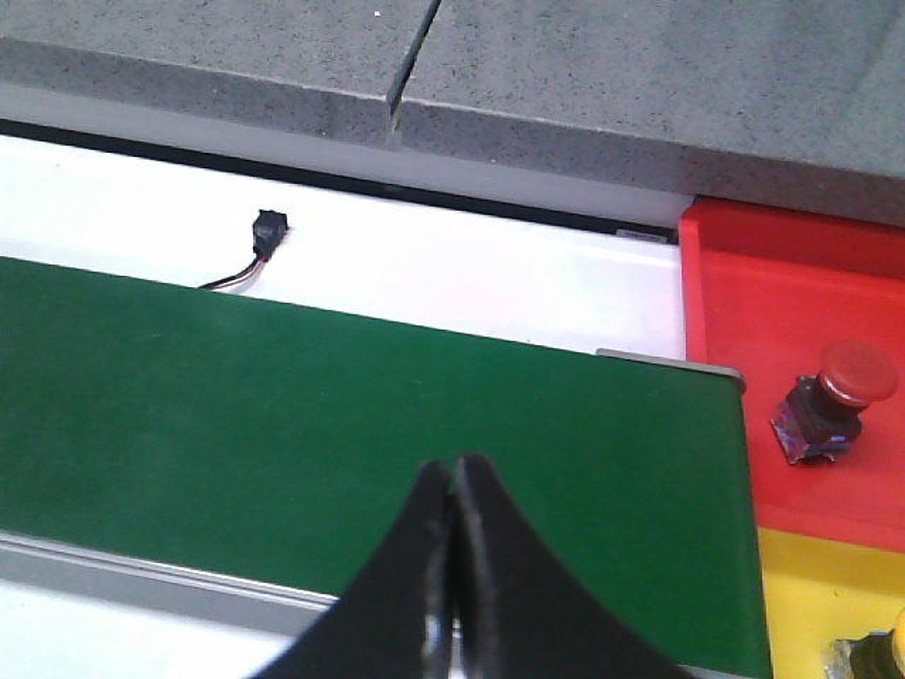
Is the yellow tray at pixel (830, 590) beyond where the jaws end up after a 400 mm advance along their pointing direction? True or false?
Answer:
false
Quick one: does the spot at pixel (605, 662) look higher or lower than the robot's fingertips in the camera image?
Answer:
lower
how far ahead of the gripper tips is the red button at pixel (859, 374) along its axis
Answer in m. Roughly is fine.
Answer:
0.24 m
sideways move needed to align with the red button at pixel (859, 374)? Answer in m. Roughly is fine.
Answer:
0.21 m to the right
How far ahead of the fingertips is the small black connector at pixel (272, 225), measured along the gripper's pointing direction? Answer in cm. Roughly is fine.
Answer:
40 cm
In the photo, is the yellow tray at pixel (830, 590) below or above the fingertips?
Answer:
below
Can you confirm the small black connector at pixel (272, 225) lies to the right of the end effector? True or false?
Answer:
false
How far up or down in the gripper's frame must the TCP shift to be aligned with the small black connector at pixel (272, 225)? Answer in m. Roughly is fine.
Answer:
0.04 m down
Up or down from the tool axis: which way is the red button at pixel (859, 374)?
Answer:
down
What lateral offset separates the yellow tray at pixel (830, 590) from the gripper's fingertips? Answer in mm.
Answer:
195 mm to the right
